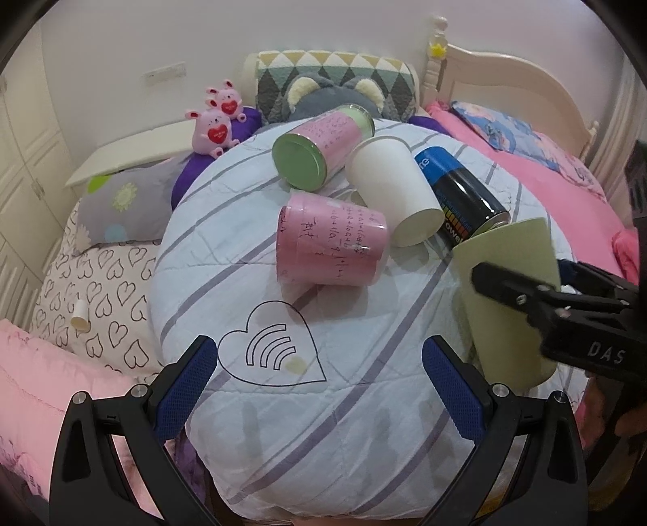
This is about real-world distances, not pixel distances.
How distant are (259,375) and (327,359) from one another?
0.044m

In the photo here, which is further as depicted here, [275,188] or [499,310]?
[275,188]

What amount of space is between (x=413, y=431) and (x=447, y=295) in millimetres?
110

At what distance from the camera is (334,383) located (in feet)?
0.460

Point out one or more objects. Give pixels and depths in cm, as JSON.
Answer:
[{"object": "pink cup", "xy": [332, 247], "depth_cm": 14.3}, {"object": "white paper cup", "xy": [394, 190], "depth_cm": 18.3}, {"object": "quilt", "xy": [275, 348], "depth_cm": 15.2}]

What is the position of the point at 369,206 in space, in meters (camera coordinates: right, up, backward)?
(0.044, 0.051, -0.207)

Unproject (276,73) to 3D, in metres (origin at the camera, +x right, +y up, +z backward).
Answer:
(-0.162, 0.748, -0.747)

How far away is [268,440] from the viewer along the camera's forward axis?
0.118 meters

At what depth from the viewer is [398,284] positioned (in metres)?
0.187

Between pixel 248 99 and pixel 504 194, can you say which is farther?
pixel 248 99

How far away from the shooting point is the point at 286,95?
75.2 centimetres

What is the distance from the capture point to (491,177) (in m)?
0.312

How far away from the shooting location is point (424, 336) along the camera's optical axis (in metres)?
0.161

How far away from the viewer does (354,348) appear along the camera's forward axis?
0.155 metres

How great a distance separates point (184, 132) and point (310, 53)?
65.4cm

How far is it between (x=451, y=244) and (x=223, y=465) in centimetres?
25.4

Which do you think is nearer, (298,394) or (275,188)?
(298,394)

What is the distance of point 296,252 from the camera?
13.9 cm
